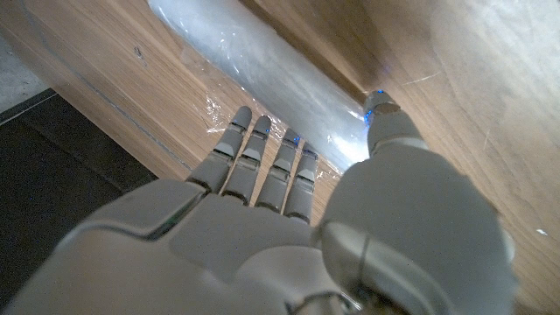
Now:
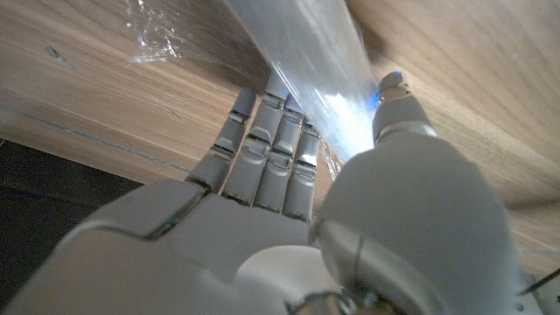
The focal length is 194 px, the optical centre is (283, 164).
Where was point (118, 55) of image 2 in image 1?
[183, 69]
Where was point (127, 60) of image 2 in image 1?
[187, 75]
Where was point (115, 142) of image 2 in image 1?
[146, 127]
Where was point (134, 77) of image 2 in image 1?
[186, 87]
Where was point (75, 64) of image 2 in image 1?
[148, 64]
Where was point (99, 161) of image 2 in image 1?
[123, 138]
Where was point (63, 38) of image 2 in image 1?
[150, 46]
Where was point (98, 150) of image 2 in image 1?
[128, 128]
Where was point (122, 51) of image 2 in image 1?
[187, 68]
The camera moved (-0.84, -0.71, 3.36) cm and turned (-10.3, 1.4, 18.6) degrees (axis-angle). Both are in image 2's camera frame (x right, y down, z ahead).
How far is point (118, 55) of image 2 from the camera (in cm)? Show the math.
Same point in image 1: (183, 69)
Lens distortion: small, but non-square pixels can throw off triangulation
Depth ≈ 18.4 cm
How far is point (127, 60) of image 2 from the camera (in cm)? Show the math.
Same point in image 1: (187, 75)
Lens distortion: small, but non-square pixels can throw off triangulation
Depth ≈ 18.7 cm
